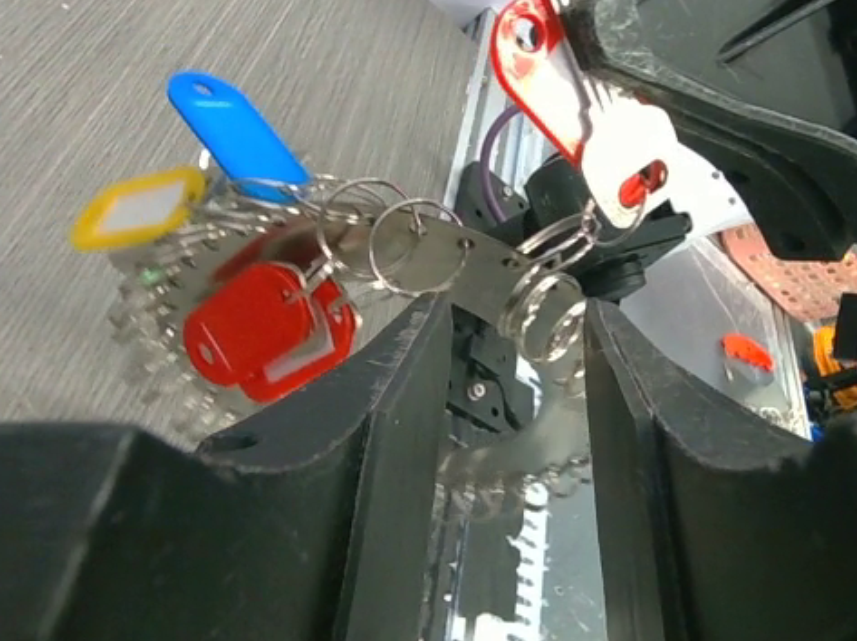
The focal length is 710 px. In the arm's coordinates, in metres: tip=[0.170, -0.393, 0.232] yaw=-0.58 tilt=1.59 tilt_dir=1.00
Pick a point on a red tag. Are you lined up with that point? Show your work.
Red tag: at (272, 323)
Where the gripper would land, going straight down: (102, 533)
Error right in the picture: about -0.024 m (measured in the arm's xy plane; from this camera angle, the point appears right of the landing spot)
Error up in the picture: about 0.012 m
Picture right, in the arm's axes = (cos(yaw), sin(yaw)) = (cos(-0.58), sin(-0.58)) = (0.836, -0.548)
Picture up, in the arm's axes = (-sin(yaw), cos(yaw)) = (0.548, 0.836)
Move = error right * picture right + error up * picture up = -0.024 * (0.836, -0.548) + 0.012 * (0.548, 0.836) = (-0.013, 0.023) m
New position = tip + move = (0.170, -0.393) + (-0.013, 0.023) = (0.157, -0.370) m
Distance to move = sqrt((-0.013)^2 + 0.023^2) = 0.026 m
Lined up (within 0.02 m)? 0.026 >= 0.02, so no
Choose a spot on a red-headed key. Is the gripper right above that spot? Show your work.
Red-headed key: at (551, 82)
Where the gripper would land, going straight down: (102, 533)
Error right in the picture: about -0.025 m (measured in the arm's xy plane; from this camera angle, the point appears right of the landing spot)
Error up in the picture: about 0.022 m
Picture right, in the arm's axes = (cos(yaw), sin(yaw)) = (cos(-0.58), sin(-0.58)) = (0.836, -0.548)
Picture up, in the arm's axes = (-sin(yaw), cos(yaw)) = (0.548, 0.836)
Move = error right * picture right + error up * picture up = -0.025 * (0.836, -0.548) + 0.022 * (0.548, 0.836) = (-0.009, 0.032) m
New position = tip + move = (0.170, -0.393) + (-0.009, 0.032) = (0.161, -0.361) m
Distance to move = sqrt((-0.009)^2 + 0.032^2) = 0.033 m
Lined up (within 0.02 m)? 0.033 >= 0.02, so no
